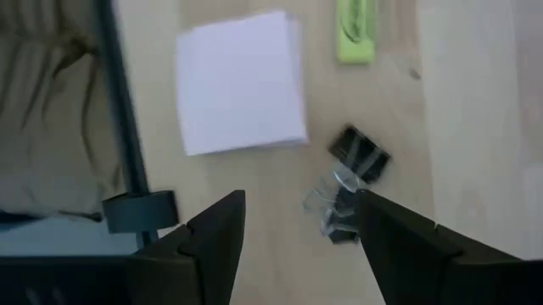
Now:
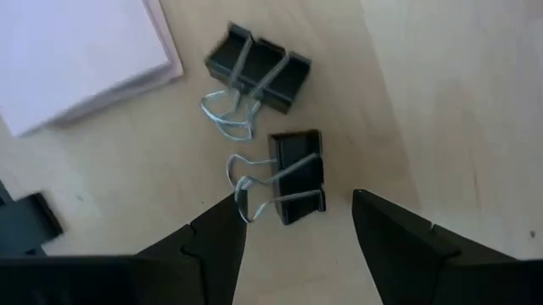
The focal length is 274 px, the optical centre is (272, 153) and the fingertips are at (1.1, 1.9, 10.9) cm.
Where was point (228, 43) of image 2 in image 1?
[346, 135]
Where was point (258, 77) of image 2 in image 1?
[361, 160]
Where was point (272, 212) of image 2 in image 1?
[327, 235]
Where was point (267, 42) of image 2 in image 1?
[368, 140]
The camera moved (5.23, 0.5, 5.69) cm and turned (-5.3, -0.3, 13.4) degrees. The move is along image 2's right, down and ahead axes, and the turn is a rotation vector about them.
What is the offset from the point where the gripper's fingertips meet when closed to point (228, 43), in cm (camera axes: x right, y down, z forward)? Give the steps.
In image 1: (346, 135)
Lens distortion: small
Without the rotation = (346, 135) rotated by (5.3, 0.3, -13.4) degrees = (339, 92)
Disparity in x = 339 - 228 = 111 px
Pixels from centre = 339 - 272 = 67 px
Depth = (focal length * move right - pixels from centre * move ahead) / disparity = (274 * 5.23 - 67 * 5.69) / 111 = (1433.02 - 381.23) / 111 = 1051.79 / 111 = 9.5 cm
Right of the camera = (x - centre x) * depth / focal length = (228 - 272) * 9.5 / 274 = -1.5 cm
Down from the camera = (y - centre y) * depth / focal length = (43 - 153) * 9.5 / 274 = -3.8 cm
Offset = (right, down, depth) - fingertips = (-1.5, -3.8, 9.5) - (1.1, 1.9, 10.9) = (-2.6, -5.7, -1.4) cm
Would closing now pinch that exact spot? no
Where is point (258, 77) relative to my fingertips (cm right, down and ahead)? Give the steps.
In image 1: (361, 160)
Lens distortion: small
Without the rotation = (361, 160) rotated by (5.3, 0.3, -13.4) degrees = (359, 114)
Disparity in x = 359 - 258 = 101 px
Pixels from centre = 359 - 272 = 87 px
Depth = (focal length * move right - pixels from centre * move ahead) / disparity = (274 * 5.23 - 87 * 5.69) / 101 = (1433.02 - 495.03) / 101 = 937.99 / 101 = 9.3 cm
Right of the camera = (x - centre x) * depth / focal length = (258 - 272) * 9.3 / 274 = -0.5 cm
Down from the camera = (y - centre y) * depth / focal length = (77 - 153) * 9.3 / 274 = -2.6 cm
Offset = (right, down, depth) - fingertips = (-0.5, -2.6, 9.3) - (1.1, 1.9, 10.9) = (-1.6, -4.5, -1.6) cm
Would closing now pinch that exact spot? no
